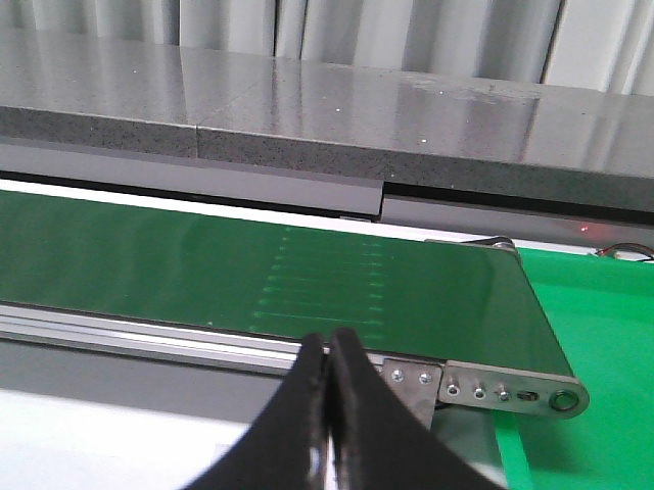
<question>Which is the closer of the two, point x=648, y=79 or point x=127, y=334?
[a] point x=127, y=334
[b] point x=648, y=79</question>
<answer>a</answer>
<question>How far apart are point x=127, y=334 and point x=238, y=252 in real space, point to point?
[a] 7.0 cm
[b] 15.3 cm
[c] 10.3 cm
[d] 22.6 cm</question>
<answer>c</answer>
<question>Quick one: depth of point x=412, y=390?
[a] 29.3 cm
[b] 53.0 cm</question>
<answer>a</answer>
<question>How far away does point x=238, y=252 sit from the point where this was shot?
[a] 210.7 cm
[b] 118.7 cm
[c] 37.6 cm
[d] 66.8 cm</question>
<answer>c</answer>
<question>closer one? point x=162, y=41 / point x=88, y=326
[a] point x=88, y=326
[b] point x=162, y=41</question>
<answer>a</answer>
<question>Measure how far point x=88, y=326 and point x=412, y=390 are from each other.
[a] 32.5 cm
[b] 19.4 cm</question>
<answer>b</answer>
<question>Camera-to-point x=113, y=41 range?
[a] 107.6 cm
[b] 23.1 cm
[c] 10.7 cm
[d] 49.8 cm</question>
<answer>a</answer>
